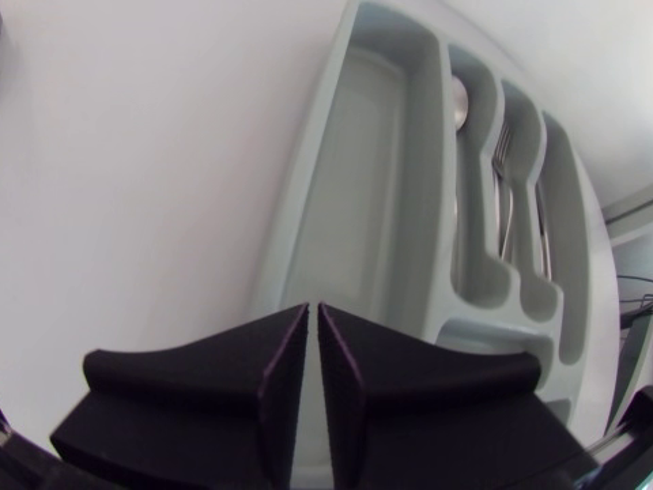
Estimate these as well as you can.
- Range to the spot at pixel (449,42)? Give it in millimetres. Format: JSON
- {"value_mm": 212}
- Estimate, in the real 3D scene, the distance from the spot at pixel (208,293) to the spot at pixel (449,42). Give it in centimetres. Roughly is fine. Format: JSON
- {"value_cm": 27}
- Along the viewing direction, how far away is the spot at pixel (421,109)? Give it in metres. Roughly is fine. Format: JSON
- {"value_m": 0.22}
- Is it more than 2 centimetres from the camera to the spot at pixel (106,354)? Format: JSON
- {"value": true}
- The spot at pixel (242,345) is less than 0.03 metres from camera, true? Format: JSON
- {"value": false}
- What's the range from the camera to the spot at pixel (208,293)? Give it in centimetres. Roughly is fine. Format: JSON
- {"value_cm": 16}
